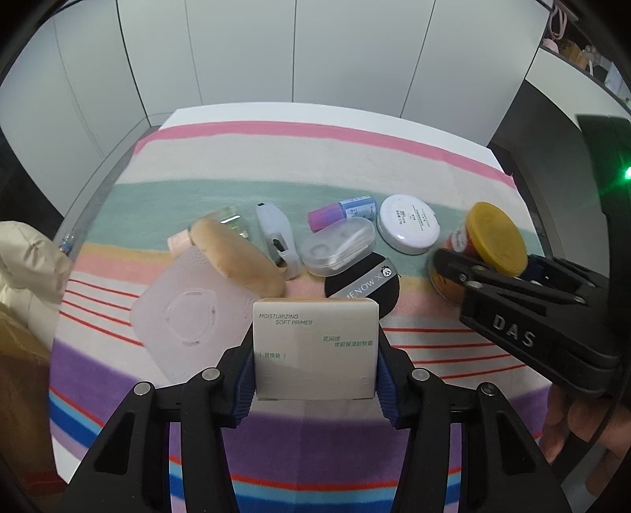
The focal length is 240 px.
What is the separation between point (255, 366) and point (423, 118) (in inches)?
42.88

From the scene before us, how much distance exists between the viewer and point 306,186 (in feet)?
0.705

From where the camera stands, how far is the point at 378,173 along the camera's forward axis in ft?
0.760

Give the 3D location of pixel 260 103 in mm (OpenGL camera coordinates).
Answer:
(-78, 237, -289)

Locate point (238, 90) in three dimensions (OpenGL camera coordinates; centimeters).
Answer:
(-33.6, 79.0, -83.7)

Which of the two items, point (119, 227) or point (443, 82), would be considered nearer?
point (119, 227)

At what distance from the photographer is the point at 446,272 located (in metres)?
0.141

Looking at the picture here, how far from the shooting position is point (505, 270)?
0.110m

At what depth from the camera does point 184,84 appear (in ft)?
2.595

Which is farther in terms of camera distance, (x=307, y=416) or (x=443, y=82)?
(x=443, y=82)

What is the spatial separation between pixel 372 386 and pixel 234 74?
45.72 inches

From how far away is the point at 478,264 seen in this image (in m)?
0.117

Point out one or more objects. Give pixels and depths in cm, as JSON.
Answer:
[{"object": "jar", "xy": [495, 241], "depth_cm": 11.8}, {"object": "black puff", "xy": [367, 284], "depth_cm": 16.1}, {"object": "tan sponge", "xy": [237, 257], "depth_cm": 11.7}, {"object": "striped cloth", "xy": [316, 166], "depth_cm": 22.9}, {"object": "white round compact", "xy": [408, 229], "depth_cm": 18.3}, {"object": "purple-blue bottle", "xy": [343, 211], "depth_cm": 18.5}]

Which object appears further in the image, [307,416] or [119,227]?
[119,227]

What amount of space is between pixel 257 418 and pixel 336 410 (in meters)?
0.051

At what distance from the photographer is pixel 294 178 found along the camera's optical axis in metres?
0.219

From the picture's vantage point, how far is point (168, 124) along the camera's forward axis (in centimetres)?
26.9

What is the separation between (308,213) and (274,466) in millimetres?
187
